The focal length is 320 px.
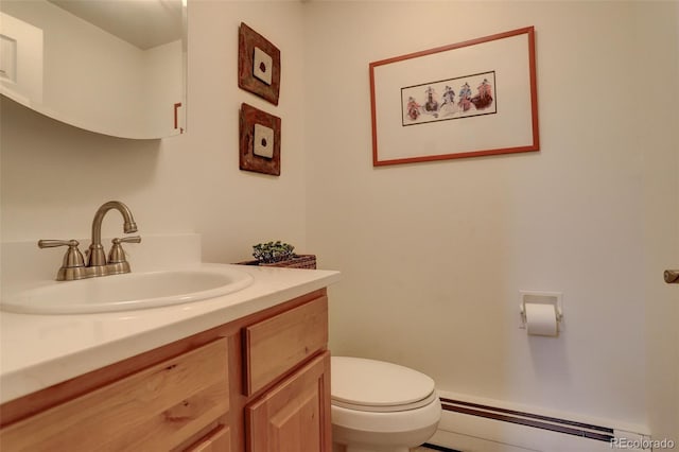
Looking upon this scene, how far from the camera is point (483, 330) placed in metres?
1.40

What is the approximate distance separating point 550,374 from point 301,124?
161 centimetres

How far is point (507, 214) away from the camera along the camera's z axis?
4.45 feet

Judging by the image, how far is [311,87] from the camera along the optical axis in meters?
1.74

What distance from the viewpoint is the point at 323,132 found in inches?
67.6

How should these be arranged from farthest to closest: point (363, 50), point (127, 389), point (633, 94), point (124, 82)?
point (363, 50) → point (633, 94) → point (124, 82) → point (127, 389)

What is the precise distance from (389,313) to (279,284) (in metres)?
0.98

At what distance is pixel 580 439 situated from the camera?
3.85 ft

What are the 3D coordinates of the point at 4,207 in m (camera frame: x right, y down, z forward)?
(-0.71, -0.04, 0.68)

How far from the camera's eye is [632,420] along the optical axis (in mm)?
1195

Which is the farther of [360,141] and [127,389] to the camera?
[360,141]

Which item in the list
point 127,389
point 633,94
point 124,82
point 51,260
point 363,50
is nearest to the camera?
point 127,389

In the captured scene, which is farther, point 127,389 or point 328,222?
point 328,222

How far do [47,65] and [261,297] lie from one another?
74 centimetres

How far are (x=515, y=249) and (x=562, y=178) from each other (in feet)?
1.09

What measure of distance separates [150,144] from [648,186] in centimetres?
169

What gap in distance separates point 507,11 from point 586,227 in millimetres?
944

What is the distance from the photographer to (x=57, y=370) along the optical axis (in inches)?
13.2

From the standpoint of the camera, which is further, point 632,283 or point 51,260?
point 632,283

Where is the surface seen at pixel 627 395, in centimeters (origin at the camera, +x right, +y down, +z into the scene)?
(107, 63, 120)

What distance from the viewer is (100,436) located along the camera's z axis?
377mm

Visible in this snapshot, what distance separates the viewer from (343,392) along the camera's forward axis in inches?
41.9

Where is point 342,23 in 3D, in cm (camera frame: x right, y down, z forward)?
(1, -104, 167)
